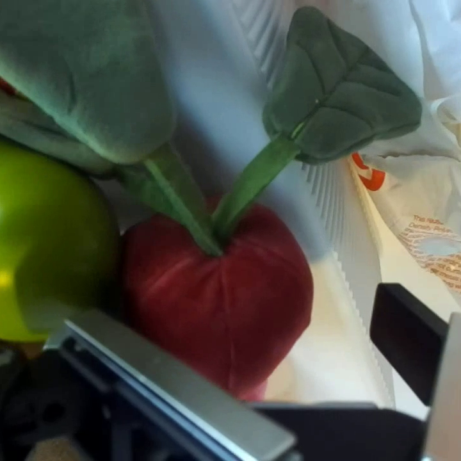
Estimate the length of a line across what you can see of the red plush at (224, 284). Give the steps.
Actual span ≈ 6.4 cm
Edges: (137, 225), (300, 335)
Span in pixels = sqrt((300 - 137)^2 + (335 - 225)^2) = 197 px
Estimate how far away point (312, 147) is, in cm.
15.8
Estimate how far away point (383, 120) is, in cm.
17.1
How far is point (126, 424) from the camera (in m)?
0.09
